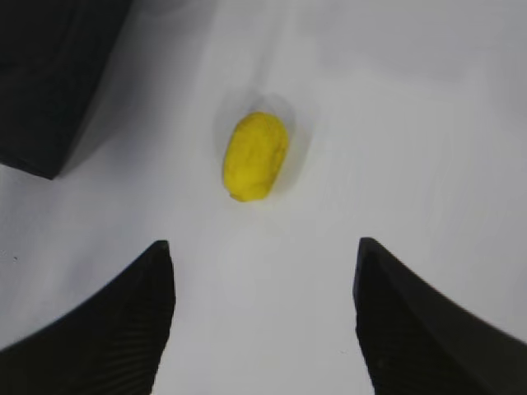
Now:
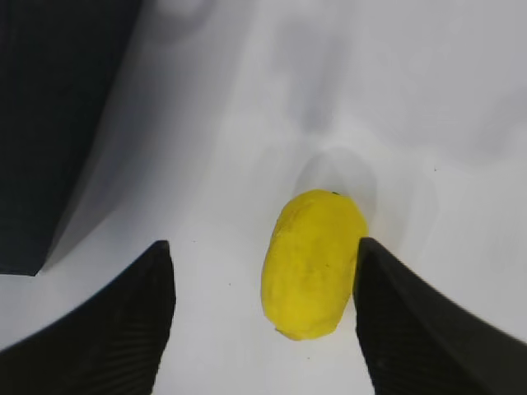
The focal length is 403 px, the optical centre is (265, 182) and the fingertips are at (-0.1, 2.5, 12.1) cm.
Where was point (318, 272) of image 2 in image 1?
[256, 154]
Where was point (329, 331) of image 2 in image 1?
[264, 194]
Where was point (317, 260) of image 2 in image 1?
[256, 147]
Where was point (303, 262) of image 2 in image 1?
[248, 149]
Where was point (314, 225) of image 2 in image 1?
[255, 127]
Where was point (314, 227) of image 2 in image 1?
[255, 128]
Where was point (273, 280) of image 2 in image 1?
[230, 160]
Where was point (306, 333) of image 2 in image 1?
[248, 194]
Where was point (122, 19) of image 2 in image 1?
out of view
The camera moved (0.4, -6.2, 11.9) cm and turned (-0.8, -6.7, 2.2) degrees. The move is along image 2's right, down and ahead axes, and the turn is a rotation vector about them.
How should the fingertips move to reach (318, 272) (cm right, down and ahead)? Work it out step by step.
Match in image 1: (256, 154)
Lens distortion: small
With the camera's turn undone = (256, 154) rotated by (0.8, 6.7, -2.2) degrees = (302, 148)
Shift in y = 148 - 272 = -124 px
Pixels from centre = 148 - 182 = -34 px
Depth = (focal length · move down - pixels from centre · move ahead) / shift = (403 · (-6.2) - (-34) · 11.9) / (-124) = (-2498.6 - (-404.6)) / (-124) = -2094 / (-124) = 16.9 cm
Right of the camera = (x - centre x) · depth / focal length = (318 - 265) · 16.9 / 403 = 2.2 cm
Down from the camera = (y - centre y) · depth / focal length = (272 - 182) · 16.9 / 403 = 3.8 cm
Offset = (right, down, depth) - fingertips = (2.2, 3.8, 16.9) - (-0.1, 2.5, 12.1) = (2.3, 1.3, 4.8) cm
If I closed now, would that point be between the fingertips? no
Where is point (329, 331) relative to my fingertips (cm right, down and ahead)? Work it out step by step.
Match in image 1: (264, 194)
Lens distortion: small
With the camera's turn undone = (264, 194) rotated by (0.8, 6.7, -2.2) degrees = (312, 188)
Shift in y = 188 - 331 = -143 px
Pixels from centre = 188 - 182 = 6 px
Depth = (focal length · move down - pixels from centre · move ahead) / shift = (403 · (-6.2) - 6 · 11.9) / (-143) = (-2498.6 - 71.4) / (-143) = -2570 / (-143) = 18.0 cm
Right of the camera = (x - centre x) · depth / focal length = (329 - 265) · 18.0 / 403 = 2.9 cm
Down from the camera = (y - centre y) · depth / focal length = (331 - 182) · 18.0 / 403 = 6.7 cm
Offset = (right, down, depth) - fingertips = (2.9, 6.7, 18.0) - (-0.1, 2.5, 12.1) = (3.0, 4.2, 5.9) cm
If I closed now, would that point be between the fingertips? no
